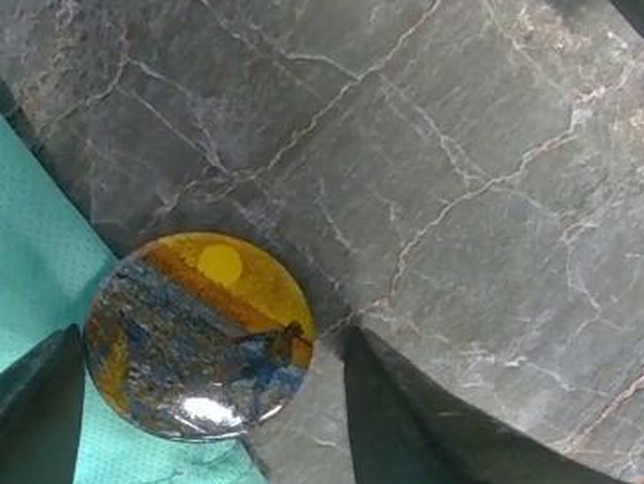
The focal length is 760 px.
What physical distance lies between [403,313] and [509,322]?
2.1cm

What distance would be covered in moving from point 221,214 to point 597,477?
0.078m

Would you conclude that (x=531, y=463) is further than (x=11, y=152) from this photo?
No

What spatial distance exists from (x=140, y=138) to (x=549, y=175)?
0.073 m

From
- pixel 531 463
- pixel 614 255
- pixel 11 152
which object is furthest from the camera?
pixel 614 255

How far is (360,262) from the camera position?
145 millimetres

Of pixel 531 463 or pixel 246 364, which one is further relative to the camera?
pixel 246 364

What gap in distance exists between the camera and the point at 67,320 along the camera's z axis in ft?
0.465

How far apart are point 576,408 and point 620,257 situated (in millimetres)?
35

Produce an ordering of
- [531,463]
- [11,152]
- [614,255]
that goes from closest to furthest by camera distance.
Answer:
[531,463]
[11,152]
[614,255]

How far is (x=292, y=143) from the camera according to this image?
0.135m

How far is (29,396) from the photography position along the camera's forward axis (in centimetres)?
10.2

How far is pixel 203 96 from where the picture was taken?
0.425 ft

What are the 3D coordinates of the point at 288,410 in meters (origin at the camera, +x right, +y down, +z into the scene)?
(-0.007, 0.035, 0.159)

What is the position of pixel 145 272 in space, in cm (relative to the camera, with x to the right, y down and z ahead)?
(-3.2, 0.6, 13.6)

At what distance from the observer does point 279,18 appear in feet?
0.411

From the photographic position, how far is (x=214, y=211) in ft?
0.454

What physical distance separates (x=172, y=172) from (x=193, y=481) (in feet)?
0.216

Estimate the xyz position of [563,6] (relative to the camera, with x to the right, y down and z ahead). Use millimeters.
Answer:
(38, -38, 129)

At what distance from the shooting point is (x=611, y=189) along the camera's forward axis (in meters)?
0.143

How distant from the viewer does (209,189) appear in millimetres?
137

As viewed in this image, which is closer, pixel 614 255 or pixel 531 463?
pixel 531 463

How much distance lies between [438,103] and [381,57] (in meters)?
0.013
